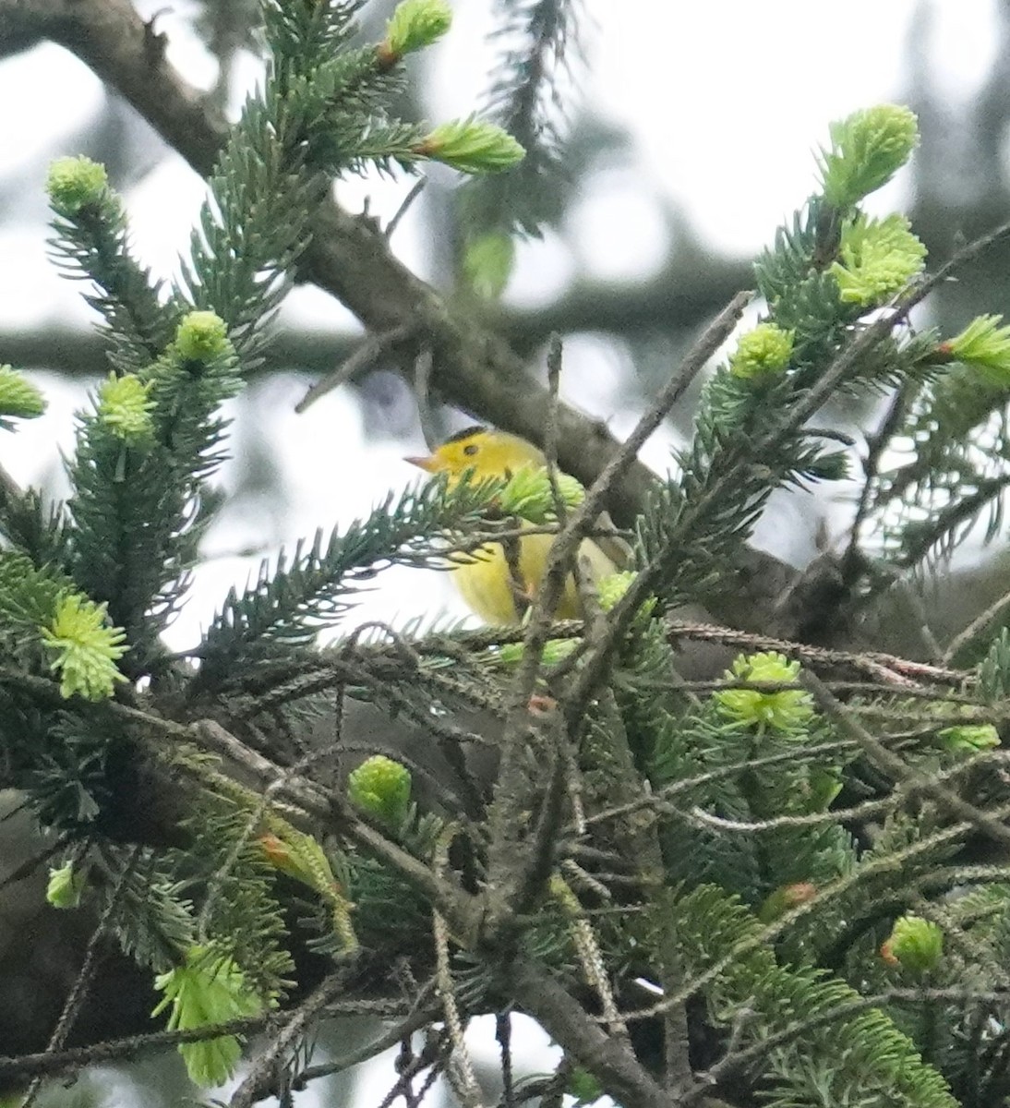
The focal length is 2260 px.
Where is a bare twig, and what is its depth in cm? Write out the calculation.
Pixel: (356, 364)
Endpoints: (294, 409), (409, 326)
Apparent span = √((409 − 294)² + (409 − 326)²) = 142 px
Actual span ≈ 4.1 cm
Distance = focal length × actual span ÷ apparent span = 2260 × 4.1 ÷ 142 = 65.3 cm
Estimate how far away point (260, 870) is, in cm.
48.2
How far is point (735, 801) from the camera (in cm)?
50.2
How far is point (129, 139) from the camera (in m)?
0.802
